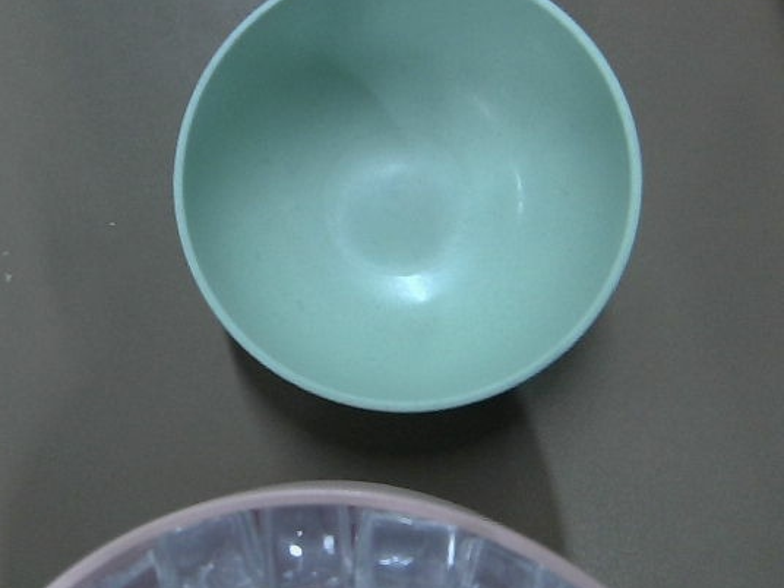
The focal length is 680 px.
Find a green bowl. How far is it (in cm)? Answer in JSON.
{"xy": [404, 179], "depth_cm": 24.9}
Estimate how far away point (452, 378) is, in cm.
20.5
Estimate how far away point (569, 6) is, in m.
0.26
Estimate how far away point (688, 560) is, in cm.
23.1
